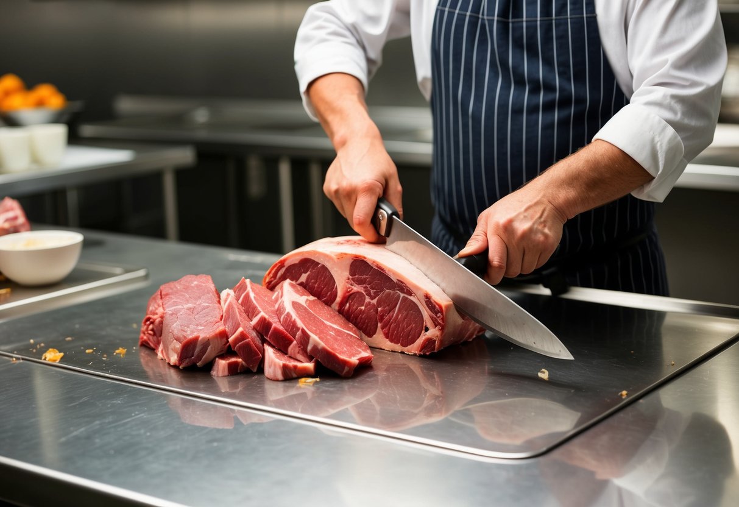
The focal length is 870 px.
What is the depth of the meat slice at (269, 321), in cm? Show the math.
Opposite edges: (243, 277), (292, 357)
Physical size ≈ 13.7 cm
Size in the image = sqrt((292 - 243)^2 + (357 - 277)^2) = 94 px
Depth = focal length * physical size / size in the image = 870 * 13.7 / 94 = 126.8 cm
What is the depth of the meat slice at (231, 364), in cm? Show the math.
Opposite edges: (210, 373), (247, 367)
Physical size ≈ 5.3 cm
Size in the image = sqrt((247 - 210)^2 + (373 - 367)^2) = 37 px
Depth = focal length * physical size / size in the image = 870 * 5.3 / 37 = 124.6 cm
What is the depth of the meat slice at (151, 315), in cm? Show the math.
Opposite edges: (160, 287), (152, 349)
Physical size ≈ 9.6 cm
Size in the image = sqrt((160 - 152)^2 + (349 - 287)^2) = 63 px
Depth = focal length * physical size / size in the image = 870 * 9.6 / 63 = 132.6 cm
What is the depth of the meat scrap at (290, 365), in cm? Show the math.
Opposite edges: (264, 353), (314, 373)
Physical size ≈ 7.6 cm
Size in the image = sqrt((314 - 264)^2 + (373 - 353)^2) = 54 px
Depth = focal length * physical size / size in the image = 870 * 7.6 / 54 = 122.4 cm
